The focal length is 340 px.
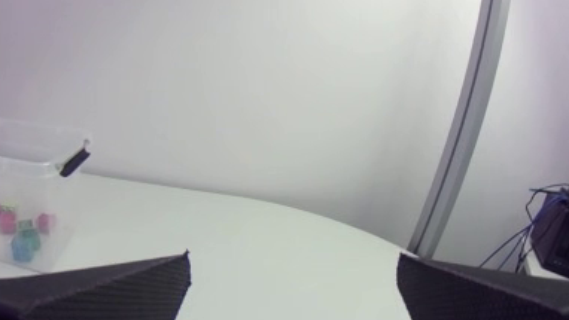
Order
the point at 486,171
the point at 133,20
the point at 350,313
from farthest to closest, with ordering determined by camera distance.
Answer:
the point at 486,171
the point at 133,20
the point at 350,313

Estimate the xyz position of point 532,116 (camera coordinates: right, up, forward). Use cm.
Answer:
(88.3, 16.7, 97.2)

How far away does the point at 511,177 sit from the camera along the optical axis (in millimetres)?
1032

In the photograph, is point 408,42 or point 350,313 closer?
point 350,313

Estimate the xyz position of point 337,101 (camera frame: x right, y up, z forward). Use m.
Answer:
(0.133, 0.148, 0.843)

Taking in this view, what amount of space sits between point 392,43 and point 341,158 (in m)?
0.337

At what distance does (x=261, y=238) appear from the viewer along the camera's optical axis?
25.97 inches

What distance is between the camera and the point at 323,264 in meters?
0.618

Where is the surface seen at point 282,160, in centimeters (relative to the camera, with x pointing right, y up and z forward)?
(-0.6, 0.0, 86.2)

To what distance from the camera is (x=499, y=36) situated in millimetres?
586

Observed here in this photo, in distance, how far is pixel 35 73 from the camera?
0.656 meters

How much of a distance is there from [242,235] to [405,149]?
1.774ft

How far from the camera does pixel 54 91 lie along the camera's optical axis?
0.684 metres

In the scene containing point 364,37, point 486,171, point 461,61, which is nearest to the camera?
point 364,37

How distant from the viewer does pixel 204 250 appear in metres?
0.573

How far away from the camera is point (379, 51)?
2.695 feet

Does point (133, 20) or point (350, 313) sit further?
point (133, 20)

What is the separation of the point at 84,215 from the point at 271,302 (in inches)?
15.60

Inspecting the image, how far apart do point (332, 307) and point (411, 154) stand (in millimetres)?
587

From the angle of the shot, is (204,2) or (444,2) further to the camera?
(444,2)

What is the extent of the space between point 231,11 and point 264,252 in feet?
1.745

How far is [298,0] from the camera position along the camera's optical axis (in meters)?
0.741

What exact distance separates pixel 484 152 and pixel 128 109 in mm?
1051
